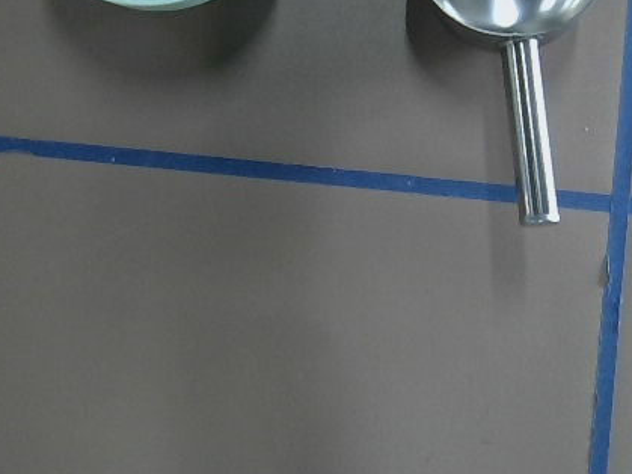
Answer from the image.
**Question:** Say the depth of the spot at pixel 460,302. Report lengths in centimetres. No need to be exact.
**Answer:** 39

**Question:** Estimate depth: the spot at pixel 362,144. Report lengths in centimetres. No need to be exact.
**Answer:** 39

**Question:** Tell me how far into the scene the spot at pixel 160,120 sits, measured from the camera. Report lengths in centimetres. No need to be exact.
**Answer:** 40

